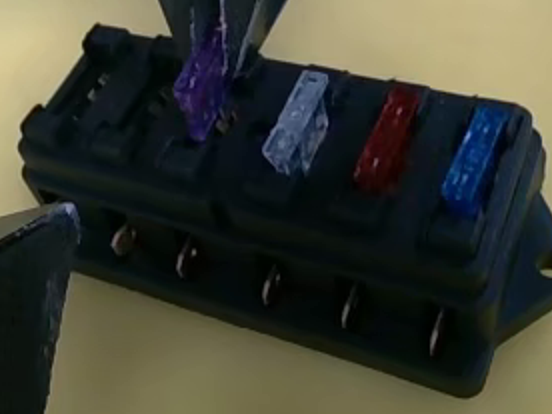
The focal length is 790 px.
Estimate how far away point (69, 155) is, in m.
0.147
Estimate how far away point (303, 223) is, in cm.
13.1
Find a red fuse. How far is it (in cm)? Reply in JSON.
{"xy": [379, 167], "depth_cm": 13.1}
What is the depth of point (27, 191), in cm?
18.0
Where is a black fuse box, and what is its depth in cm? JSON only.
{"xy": [405, 289], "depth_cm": 12.8}
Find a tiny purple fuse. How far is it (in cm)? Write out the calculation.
Location: (201, 83)
Opposite edges: (200, 45), (200, 141)
Size in the image = 141 - 45 = 96 px
Real size ≈ 1.7 cm
Depth = focal length · real size / size in the image = 790 · 1.7 / 96 = 14.0 cm
